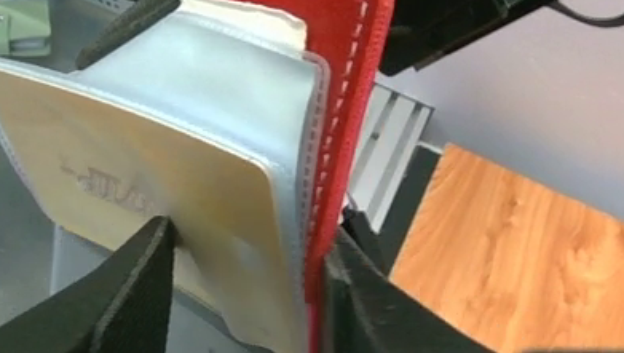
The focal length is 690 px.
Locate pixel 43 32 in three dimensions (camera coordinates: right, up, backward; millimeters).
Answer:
(-287, 154, -713)

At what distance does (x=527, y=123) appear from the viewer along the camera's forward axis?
2.454ft

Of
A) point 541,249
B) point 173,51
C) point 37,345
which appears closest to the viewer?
point 37,345

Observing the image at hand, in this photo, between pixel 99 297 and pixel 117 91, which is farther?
pixel 117 91

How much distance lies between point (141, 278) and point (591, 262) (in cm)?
67.3

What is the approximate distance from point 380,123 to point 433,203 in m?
0.111

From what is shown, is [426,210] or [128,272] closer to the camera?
[128,272]

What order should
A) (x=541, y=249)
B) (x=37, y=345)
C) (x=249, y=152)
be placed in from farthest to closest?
(x=541, y=249), (x=249, y=152), (x=37, y=345)

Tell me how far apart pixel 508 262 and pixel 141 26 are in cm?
59.8

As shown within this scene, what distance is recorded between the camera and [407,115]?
0.779m

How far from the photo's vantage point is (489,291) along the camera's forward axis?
66.4 cm

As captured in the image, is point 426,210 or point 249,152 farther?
point 426,210

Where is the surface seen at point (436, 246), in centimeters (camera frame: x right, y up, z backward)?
(12.0, -6.8, -68.3)

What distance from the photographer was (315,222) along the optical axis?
0.374ft

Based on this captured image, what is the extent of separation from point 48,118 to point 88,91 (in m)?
0.018

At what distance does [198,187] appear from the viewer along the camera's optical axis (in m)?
0.121

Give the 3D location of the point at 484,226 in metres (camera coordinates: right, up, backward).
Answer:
(0.173, -0.049, -0.708)

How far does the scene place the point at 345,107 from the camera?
4.24 inches

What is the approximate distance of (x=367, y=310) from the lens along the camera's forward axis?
0.094m

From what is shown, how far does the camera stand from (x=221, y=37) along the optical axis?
0.418ft

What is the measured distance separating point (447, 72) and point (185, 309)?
63.2 cm

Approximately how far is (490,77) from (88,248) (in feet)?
2.047

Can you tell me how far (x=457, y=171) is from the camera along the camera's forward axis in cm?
74.3
